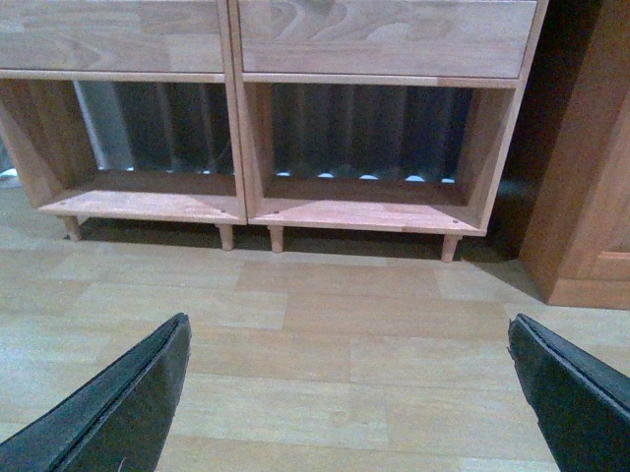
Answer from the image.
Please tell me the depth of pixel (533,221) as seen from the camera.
roughly 0.962 m

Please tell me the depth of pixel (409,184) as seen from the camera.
roughly 1.210 m

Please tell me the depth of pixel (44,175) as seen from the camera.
roughly 1.075 m

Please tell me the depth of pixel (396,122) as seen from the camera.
roughly 1.132 m

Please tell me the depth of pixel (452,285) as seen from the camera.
roughly 0.994 m

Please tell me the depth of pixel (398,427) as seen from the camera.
roughly 0.669 m

